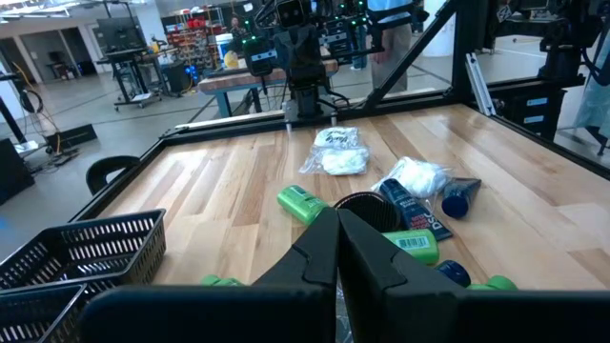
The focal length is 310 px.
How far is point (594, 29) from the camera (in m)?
0.644
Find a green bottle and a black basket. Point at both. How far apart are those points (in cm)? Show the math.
Green bottle: pixel (297, 200), depth ≈ 40.5 cm
Black basket: pixel (102, 252), depth ≈ 38.8 cm
Offset across the image ≈ 25.5 cm
Depth offset = 40.5 - 38.8 = 1.7 cm
Distance = √(offset across the image² + depth offset²) = √(25.5² + 1.7²) = 25.6 cm
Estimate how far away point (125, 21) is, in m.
3.934
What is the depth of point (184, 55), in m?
4.199
